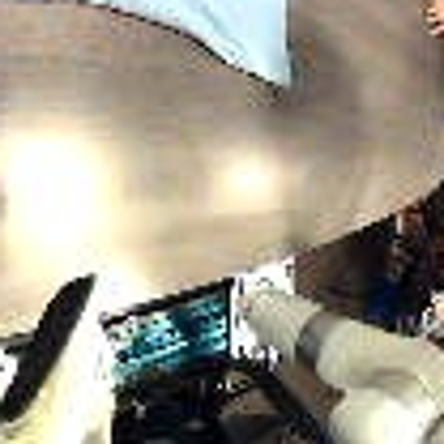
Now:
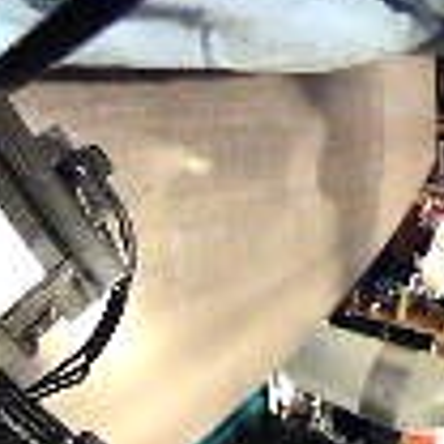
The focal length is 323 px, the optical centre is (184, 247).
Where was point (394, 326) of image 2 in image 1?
hidden
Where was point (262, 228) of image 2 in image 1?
[209, 176]
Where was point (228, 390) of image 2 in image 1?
[174, 272]
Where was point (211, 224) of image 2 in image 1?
[173, 163]
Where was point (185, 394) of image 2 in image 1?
[144, 258]
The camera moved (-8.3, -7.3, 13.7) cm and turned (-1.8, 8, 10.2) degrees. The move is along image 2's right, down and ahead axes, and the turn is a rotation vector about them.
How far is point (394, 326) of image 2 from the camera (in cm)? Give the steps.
Same point in image 1: hidden, so can't triangulate
Depth: about 215.2 cm
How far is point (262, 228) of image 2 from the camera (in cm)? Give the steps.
Same point in image 1: (209, 176)
Lens distortion: small
With the camera's turn undone = (209, 176) rotated by (1.8, -8, -10.2) degrees = (150, 166)
Parallax in x = 150 - 262 = -112 px
Pixels from centre = 150 - 184 = -34 px
Depth = (focal length * move right - pixels from centre * move ahead) / parallax = (323 * (-8.3) - (-34) * 13.7) / (-112) = (-2680.9 - (-465.8)) / (-112) = -2215.1 / (-112) = 19.8 cm
